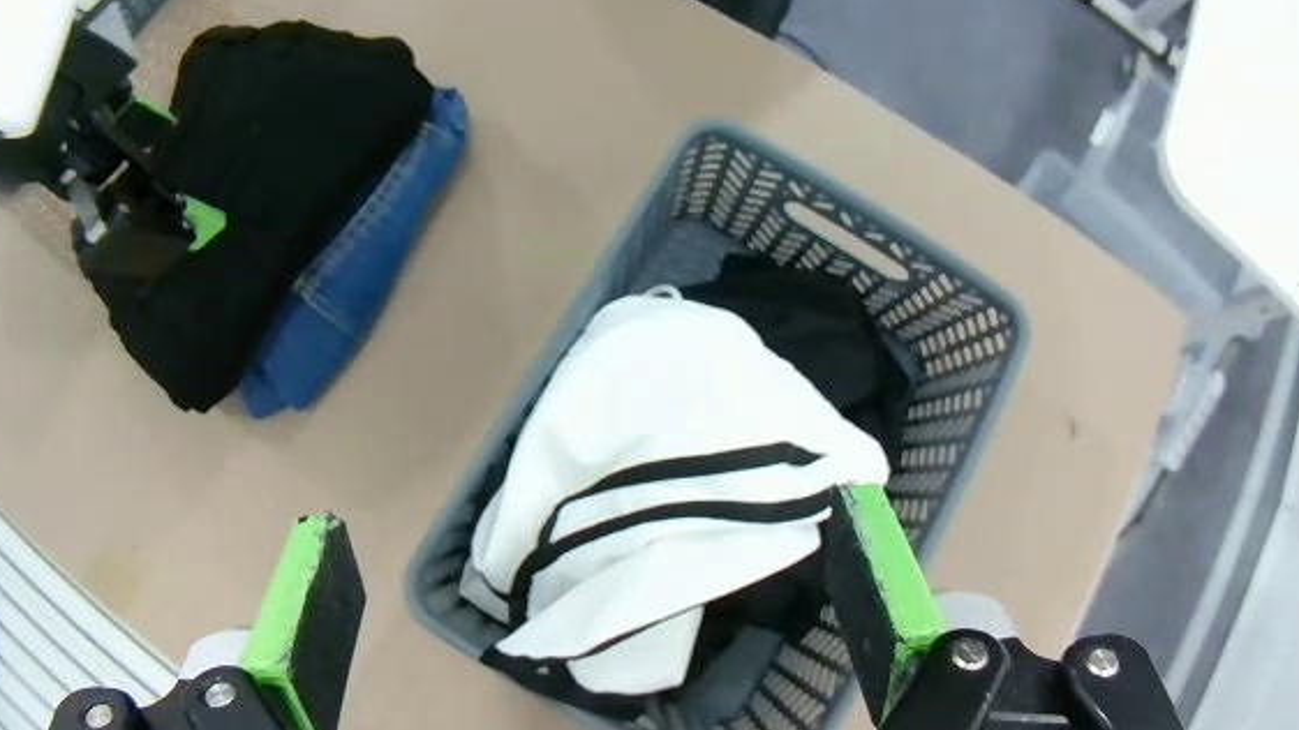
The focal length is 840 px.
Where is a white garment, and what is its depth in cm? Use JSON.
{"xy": [664, 380], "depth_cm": 39.8}
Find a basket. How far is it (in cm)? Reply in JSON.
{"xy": [747, 726], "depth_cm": 46.0}
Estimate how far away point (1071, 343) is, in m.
0.56
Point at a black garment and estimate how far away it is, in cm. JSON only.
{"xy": [294, 112], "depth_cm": 44.5}
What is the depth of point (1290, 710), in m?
1.06
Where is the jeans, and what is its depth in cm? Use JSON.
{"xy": [331, 310], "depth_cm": 47.6}
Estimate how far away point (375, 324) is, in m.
0.53
